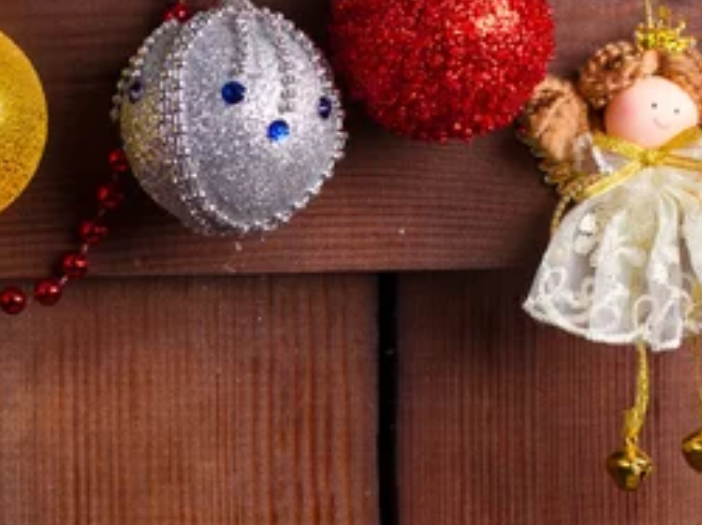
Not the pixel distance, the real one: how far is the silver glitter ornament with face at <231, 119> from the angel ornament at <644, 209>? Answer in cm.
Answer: 12.9 cm.
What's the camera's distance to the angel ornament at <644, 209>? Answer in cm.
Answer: 77.7 cm.
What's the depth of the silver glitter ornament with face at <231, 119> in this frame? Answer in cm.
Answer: 73.1 cm.
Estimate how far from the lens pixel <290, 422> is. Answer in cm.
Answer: 82.6 cm.
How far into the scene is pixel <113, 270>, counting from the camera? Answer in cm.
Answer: 79.1 cm.
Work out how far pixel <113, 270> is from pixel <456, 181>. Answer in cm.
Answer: 10.3 cm.
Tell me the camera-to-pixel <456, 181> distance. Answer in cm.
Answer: 79.4 cm.
